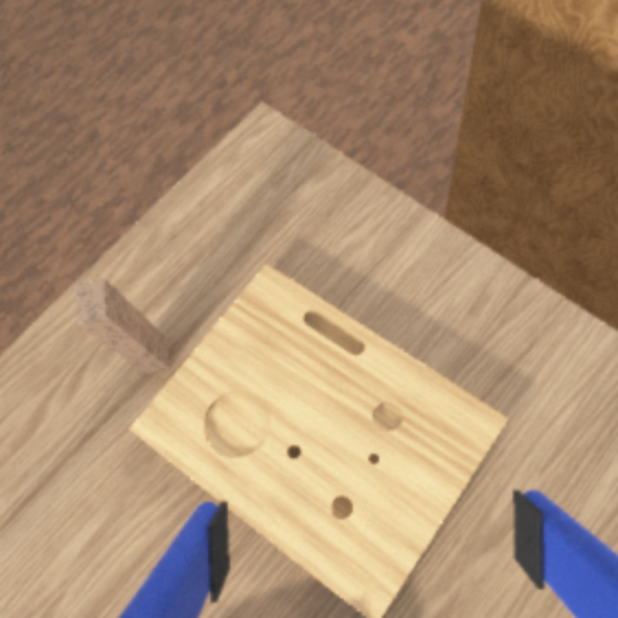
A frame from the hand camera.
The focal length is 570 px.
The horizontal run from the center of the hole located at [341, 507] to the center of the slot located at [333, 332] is 10.5 cm.
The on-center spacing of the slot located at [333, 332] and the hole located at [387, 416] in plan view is 6.2 cm.
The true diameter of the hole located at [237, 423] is 4.1 cm.
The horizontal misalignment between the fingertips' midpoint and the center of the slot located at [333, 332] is 12.4 cm.
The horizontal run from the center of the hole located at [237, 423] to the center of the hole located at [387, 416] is 9.0 cm.
